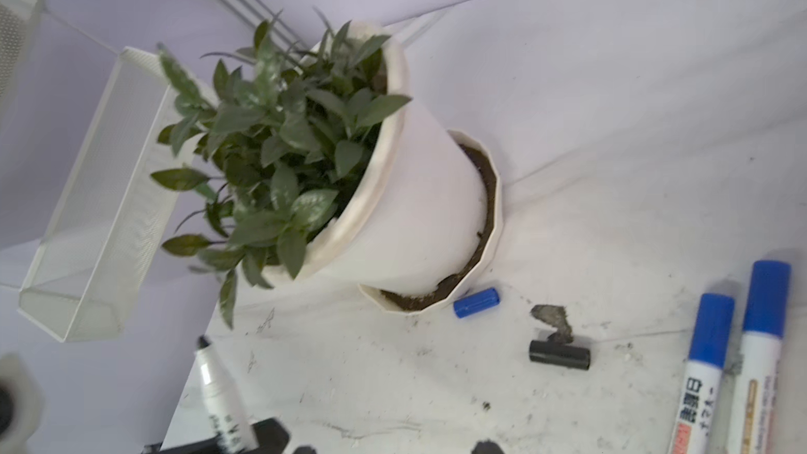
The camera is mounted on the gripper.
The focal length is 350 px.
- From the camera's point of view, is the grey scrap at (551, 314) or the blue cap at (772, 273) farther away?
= grey scrap
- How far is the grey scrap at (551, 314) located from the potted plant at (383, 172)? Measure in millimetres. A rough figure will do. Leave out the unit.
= 151
